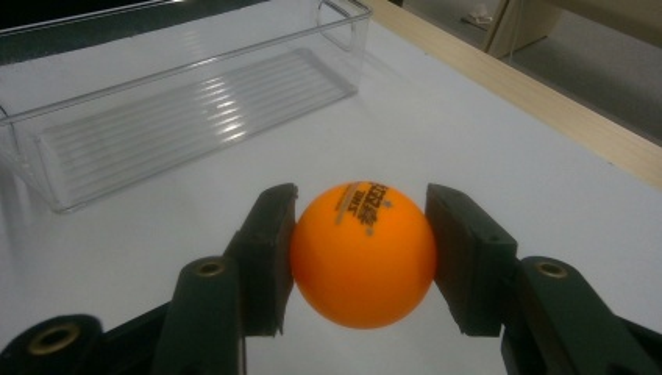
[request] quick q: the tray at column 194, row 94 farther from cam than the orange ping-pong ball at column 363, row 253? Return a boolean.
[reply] true
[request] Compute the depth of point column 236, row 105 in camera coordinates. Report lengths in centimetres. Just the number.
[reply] 28.8
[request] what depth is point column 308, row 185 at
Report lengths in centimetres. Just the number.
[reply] 24.2
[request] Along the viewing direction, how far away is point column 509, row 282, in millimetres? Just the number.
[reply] 69
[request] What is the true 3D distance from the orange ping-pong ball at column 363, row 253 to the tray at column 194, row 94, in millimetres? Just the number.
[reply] 274
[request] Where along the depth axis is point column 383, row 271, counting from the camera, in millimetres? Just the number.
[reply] 70
